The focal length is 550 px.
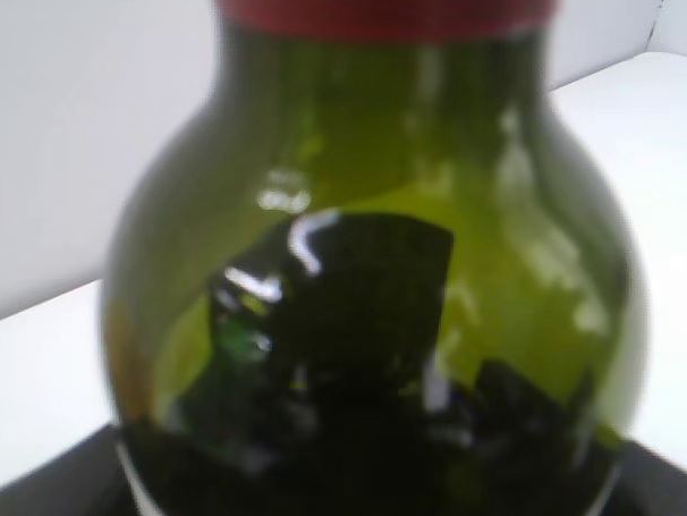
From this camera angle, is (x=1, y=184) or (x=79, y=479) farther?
(x=1, y=184)

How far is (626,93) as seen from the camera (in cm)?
55.4

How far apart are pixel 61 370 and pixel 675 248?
1.138ft

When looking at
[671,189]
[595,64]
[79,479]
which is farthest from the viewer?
[595,64]

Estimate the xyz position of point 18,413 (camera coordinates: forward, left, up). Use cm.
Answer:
(25.5, 14.6, -7.0)

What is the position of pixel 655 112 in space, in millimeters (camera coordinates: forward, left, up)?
(512, -287, 134)

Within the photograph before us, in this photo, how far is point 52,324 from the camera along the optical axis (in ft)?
0.993

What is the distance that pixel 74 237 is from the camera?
12.40 inches

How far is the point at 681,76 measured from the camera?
1.994 feet

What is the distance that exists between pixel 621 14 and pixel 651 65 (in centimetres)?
7.9

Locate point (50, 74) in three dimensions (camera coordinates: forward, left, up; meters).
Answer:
(0.268, 0.141, 0.088)

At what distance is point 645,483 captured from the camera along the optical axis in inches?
2.80

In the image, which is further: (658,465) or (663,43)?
(663,43)

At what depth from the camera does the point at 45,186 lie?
0.962 ft

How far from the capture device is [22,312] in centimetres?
31.2

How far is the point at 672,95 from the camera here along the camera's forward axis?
0.552 meters

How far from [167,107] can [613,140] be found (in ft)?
1.165

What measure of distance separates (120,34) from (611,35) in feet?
1.741

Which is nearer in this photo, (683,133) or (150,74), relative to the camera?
(150,74)

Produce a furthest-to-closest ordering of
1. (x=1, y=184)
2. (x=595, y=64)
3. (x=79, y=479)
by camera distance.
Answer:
(x=595, y=64) > (x=1, y=184) > (x=79, y=479)

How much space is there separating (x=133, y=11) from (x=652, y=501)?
0.980 ft

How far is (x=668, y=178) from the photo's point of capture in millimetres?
407

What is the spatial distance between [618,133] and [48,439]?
464 millimetres
